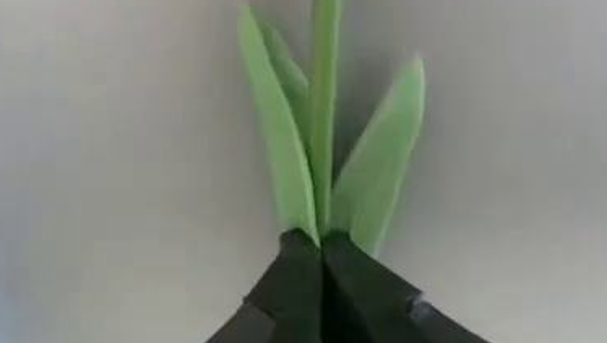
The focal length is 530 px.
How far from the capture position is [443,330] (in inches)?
2.65

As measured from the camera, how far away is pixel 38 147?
9.1 cm

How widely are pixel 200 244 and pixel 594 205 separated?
7.8 centimetres

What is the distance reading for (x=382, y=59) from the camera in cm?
9.0

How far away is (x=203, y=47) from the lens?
0.09 metres

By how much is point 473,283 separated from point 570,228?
0.02 metres

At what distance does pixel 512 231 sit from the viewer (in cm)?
11.0

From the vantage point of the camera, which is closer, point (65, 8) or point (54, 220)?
point (65, 8)

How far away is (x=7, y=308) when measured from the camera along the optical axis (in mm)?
113

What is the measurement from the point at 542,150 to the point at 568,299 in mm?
42

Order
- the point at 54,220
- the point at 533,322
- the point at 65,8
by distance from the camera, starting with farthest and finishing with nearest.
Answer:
the point at 533,322 → the point at 54,220 → the point at 65,8

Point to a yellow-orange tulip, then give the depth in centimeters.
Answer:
[327, 26], 8.3 centimeters

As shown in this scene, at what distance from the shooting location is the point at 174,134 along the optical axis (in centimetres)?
9.1

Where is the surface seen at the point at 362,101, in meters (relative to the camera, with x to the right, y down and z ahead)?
(0.010, -0.012, 0.093)

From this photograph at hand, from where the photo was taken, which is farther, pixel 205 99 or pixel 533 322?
pixel 533 322

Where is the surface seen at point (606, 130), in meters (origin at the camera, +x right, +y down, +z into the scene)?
(0.054, -0.007, 0.098)

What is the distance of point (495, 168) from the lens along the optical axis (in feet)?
0.34

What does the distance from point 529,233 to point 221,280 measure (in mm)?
64
